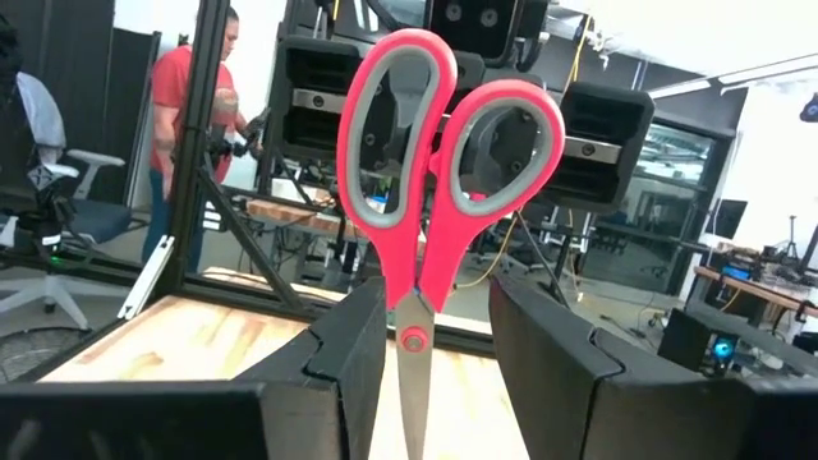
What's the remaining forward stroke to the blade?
2.1 cm

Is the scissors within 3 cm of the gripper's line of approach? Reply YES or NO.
YES

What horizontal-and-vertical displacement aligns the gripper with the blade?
0.8 cm left, then 1.8 cm down

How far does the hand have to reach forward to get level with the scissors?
2.5 cm

